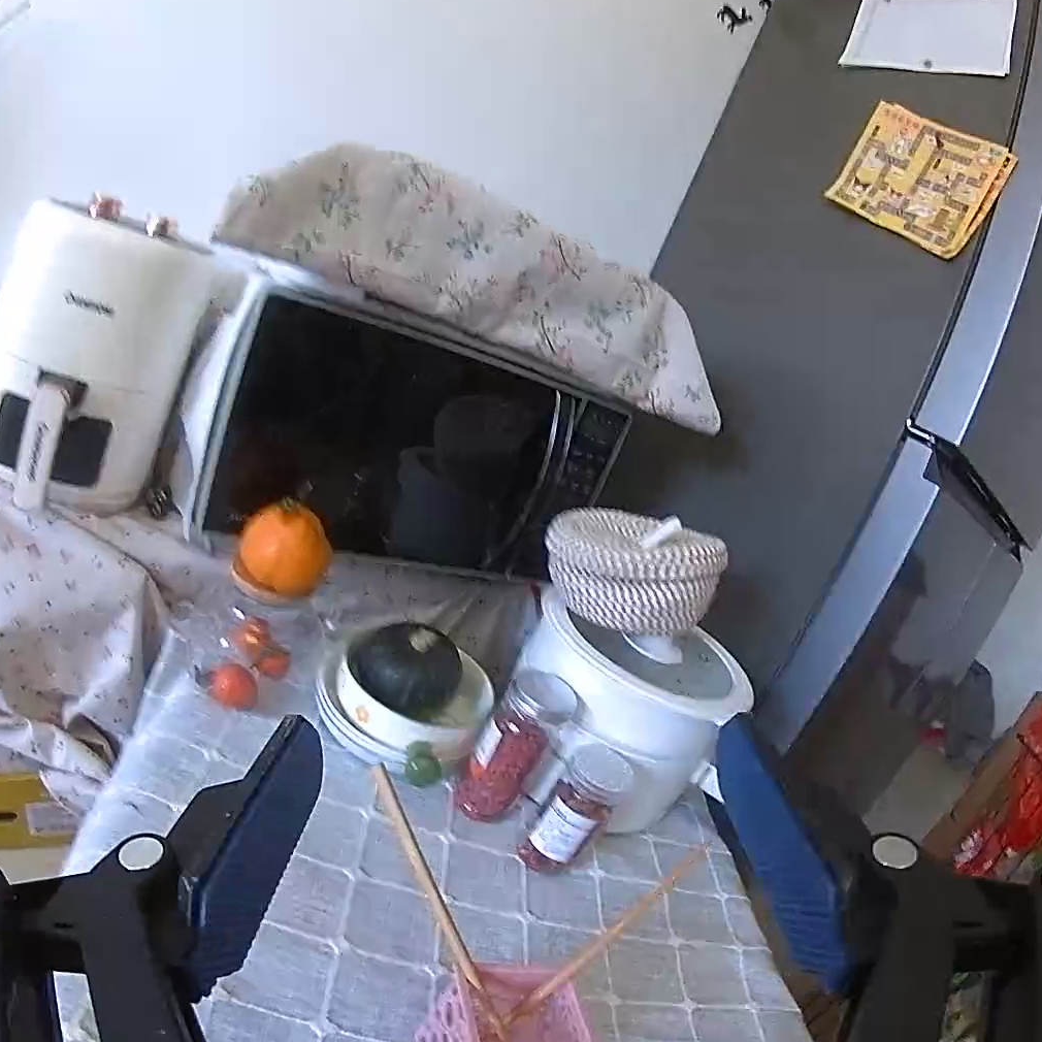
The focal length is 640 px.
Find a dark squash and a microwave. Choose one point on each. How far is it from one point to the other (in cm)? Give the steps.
Dark squash: pixel (406, 666), depth ≈ 57.1 cm
Microwave: pixel (429, 447), depth ≈ 64.3 cm
Difference across the image ≈ 21.5 cm
Depth difference = 64.3 − 57.1 = 7.2 cm
Straight-line distance = √(difference across the image² + depth difference²) = √(21.5² + 7.2²) = 22.7 cm
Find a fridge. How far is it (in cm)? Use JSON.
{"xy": [905, 400], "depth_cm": 64.0}
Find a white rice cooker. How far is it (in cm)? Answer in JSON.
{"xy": [658, 698], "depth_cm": 52.8}
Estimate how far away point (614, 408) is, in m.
0.728
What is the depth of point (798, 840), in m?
0.081
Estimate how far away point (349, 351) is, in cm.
54.9
